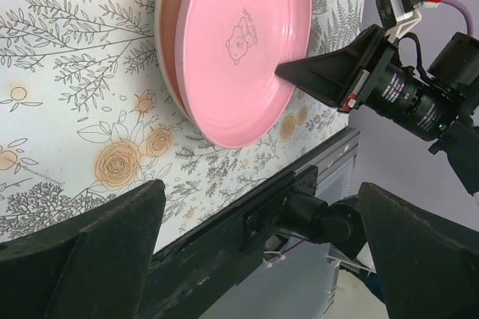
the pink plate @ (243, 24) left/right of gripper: left
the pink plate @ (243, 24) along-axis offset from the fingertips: 0.22 metres
